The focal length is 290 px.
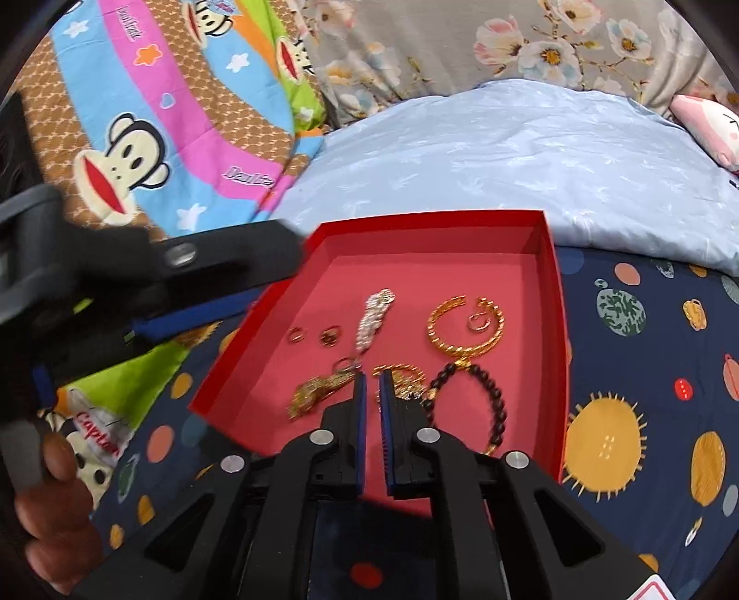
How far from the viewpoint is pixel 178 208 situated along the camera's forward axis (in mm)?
396

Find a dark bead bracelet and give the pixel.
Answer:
(467, 401)

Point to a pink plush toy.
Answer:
(706, 124)

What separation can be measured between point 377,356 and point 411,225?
0.135m

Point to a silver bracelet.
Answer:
(374, 318)

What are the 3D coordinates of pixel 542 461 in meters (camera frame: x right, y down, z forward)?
(0.095, 0.083, 0.122)

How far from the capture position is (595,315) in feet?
0.584

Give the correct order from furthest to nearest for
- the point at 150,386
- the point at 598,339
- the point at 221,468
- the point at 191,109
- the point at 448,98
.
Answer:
the point at 448,98
the point at 191,109
the point at 150,386
the point at 598,339
the point at 221,468

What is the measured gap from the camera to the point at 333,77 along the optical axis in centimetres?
77.7

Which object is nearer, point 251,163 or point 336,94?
point 251,163

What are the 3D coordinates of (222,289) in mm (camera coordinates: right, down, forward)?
(-36, -5, 64)

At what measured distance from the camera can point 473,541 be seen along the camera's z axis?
0.040 m

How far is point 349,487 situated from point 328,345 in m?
0.186

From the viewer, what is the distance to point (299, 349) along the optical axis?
0.843 ft

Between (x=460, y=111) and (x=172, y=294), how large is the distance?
2.768 feet

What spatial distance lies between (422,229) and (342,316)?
0.116 meters

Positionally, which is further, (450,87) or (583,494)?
(450,87)

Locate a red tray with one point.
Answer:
[552,295]

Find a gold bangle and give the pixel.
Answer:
(464, 330)

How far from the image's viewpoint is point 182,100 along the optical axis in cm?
37.4

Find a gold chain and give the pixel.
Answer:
(319, 393)

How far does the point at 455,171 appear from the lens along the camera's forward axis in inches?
13.64

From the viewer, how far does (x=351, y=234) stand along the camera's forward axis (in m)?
0.308
